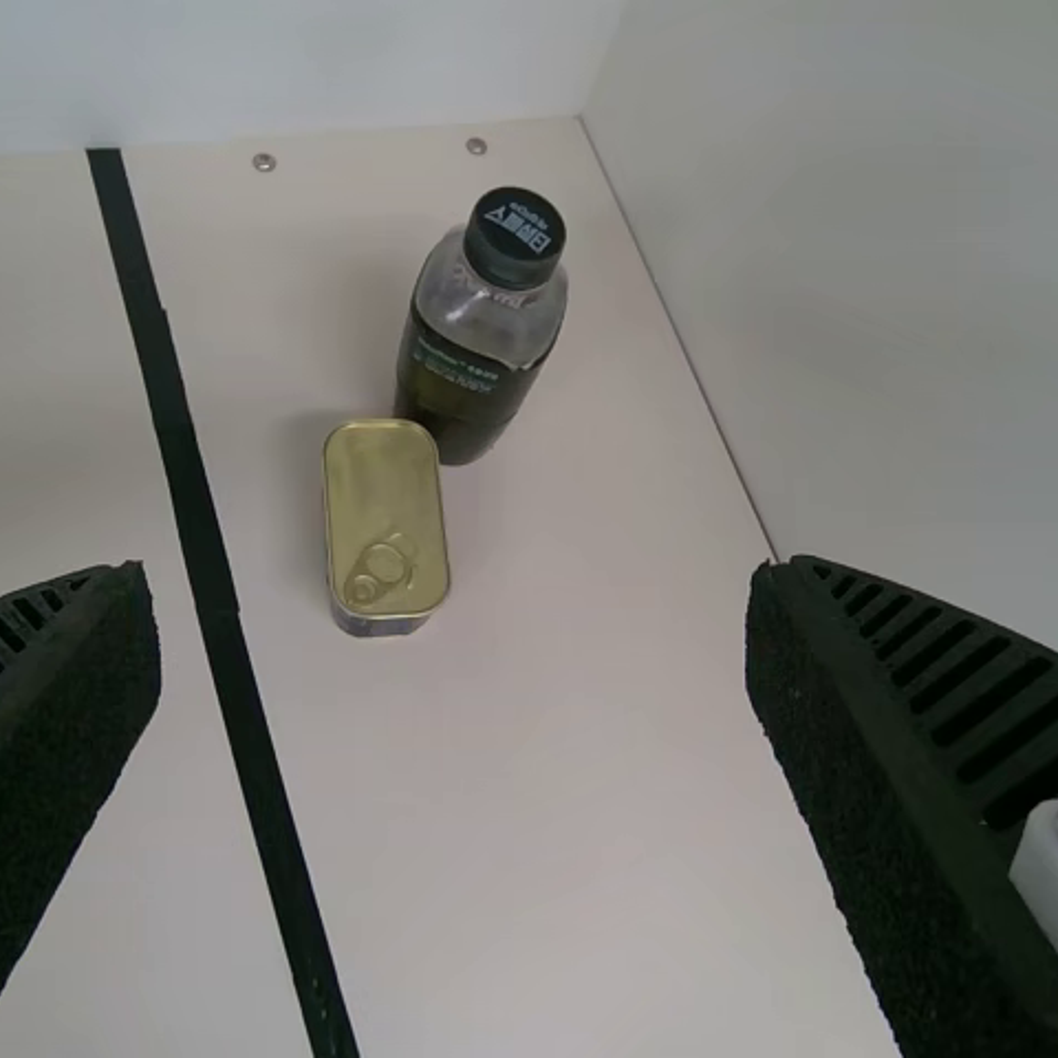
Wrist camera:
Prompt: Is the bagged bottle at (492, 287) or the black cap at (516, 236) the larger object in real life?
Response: the bagged bottle

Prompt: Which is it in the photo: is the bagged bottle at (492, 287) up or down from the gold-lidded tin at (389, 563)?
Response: up

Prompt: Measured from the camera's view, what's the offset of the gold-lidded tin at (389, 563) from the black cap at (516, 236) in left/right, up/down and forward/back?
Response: left: 0.060 m, down: 0.132 m, forward: 0.062 m

